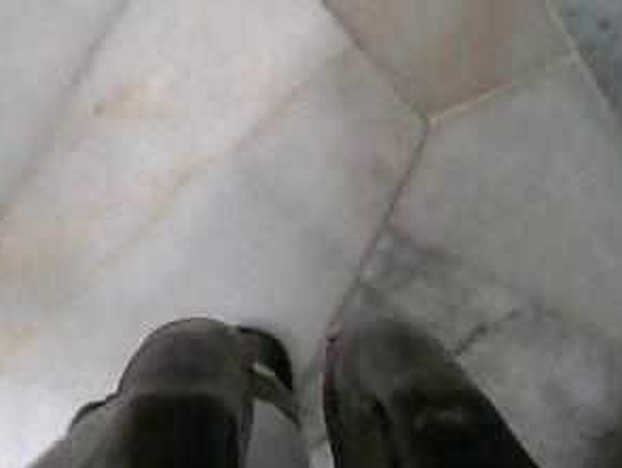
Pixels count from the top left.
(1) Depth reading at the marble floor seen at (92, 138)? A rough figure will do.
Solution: 0.62 m
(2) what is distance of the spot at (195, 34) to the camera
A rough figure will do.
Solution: 0.63 m
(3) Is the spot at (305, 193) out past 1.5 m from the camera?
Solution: No
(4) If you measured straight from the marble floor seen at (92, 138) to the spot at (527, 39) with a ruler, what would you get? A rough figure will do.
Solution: 0.32 m
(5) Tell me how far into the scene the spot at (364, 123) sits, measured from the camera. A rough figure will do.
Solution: 0.63 m
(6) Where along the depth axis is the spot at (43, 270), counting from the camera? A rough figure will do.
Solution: 0.62 m
